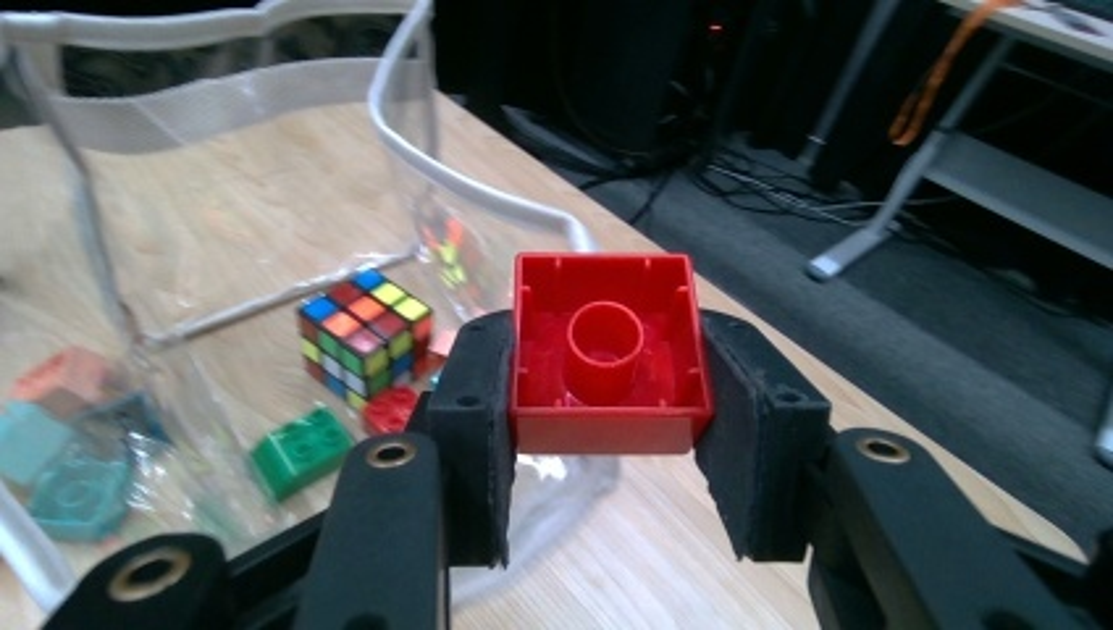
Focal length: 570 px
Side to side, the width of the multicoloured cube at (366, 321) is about eight centimetres.
